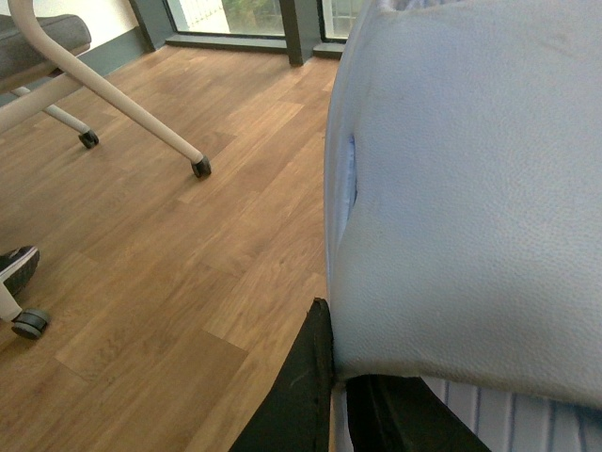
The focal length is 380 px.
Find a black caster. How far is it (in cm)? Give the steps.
Position in the image: (30, 325)
Edges: (18, 316), (43, 330)
Size in the image = sqrt((43 - 18)^2 + (330 - 316)^2) = 29 px
Physical size: about 5.2 cm
Distance from the camera = focal length * physical size / size in the image = 380 * 5.2 / 29 = 68.1 cm
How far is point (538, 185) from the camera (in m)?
0.06
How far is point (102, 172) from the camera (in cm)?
110.3
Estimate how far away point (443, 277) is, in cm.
6.4
